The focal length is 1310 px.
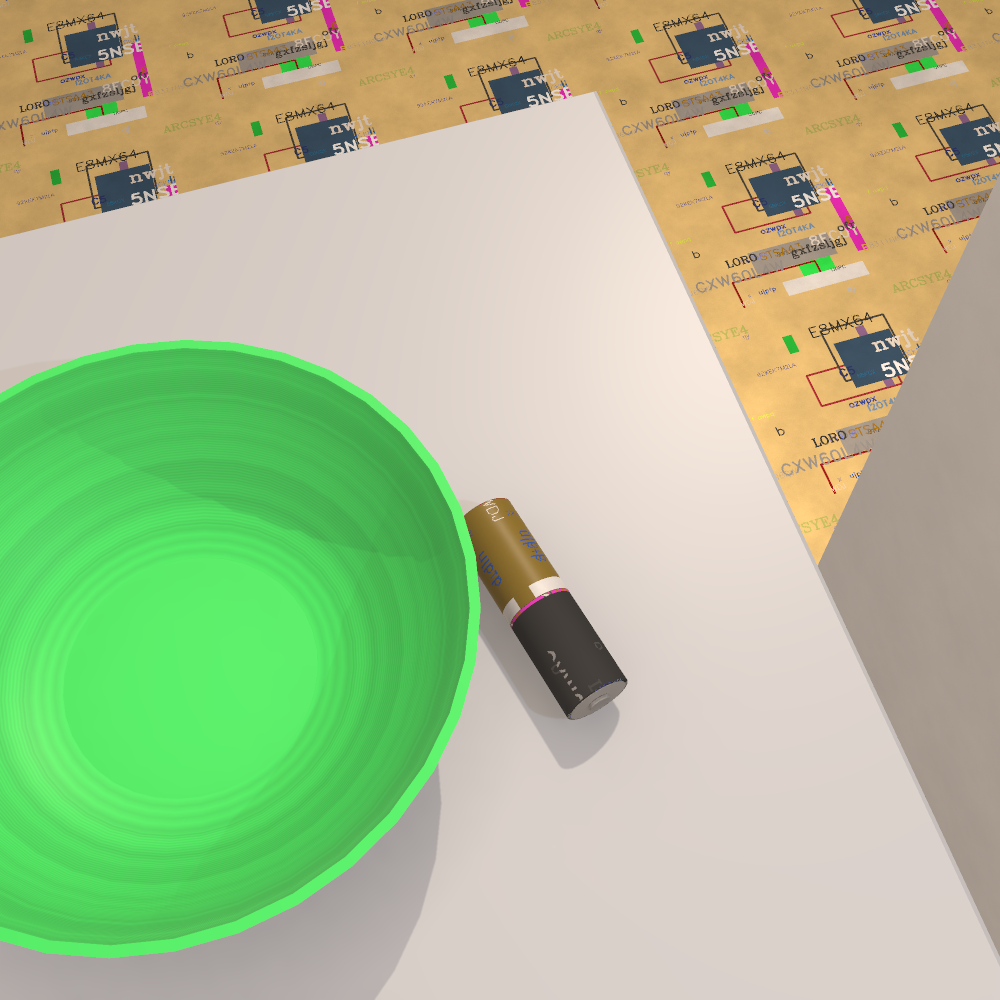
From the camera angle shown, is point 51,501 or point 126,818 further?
point 51,501

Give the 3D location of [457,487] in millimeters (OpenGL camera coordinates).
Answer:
(-14, 4, -435)

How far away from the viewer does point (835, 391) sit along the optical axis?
152.0 centimetres

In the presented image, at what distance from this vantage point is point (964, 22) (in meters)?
1.789

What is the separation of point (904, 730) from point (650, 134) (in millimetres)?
961

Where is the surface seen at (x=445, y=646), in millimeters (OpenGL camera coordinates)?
(-15, -41, -369)

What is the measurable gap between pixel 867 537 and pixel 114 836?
0.716 m

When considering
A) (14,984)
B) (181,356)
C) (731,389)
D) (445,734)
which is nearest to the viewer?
(445,734)

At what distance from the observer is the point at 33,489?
408 mm

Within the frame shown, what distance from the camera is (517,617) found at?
395 millimetres

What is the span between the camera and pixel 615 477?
17.13 inches

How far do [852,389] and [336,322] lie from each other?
1155 millimetres

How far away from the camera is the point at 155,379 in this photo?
1.334 feet

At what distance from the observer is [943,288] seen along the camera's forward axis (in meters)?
1.585

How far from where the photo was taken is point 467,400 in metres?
0.450

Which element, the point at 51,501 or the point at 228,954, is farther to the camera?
the point at 51,501

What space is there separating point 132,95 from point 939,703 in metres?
1.339

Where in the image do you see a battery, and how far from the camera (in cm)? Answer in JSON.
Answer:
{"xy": [542, 611], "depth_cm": 39.1}
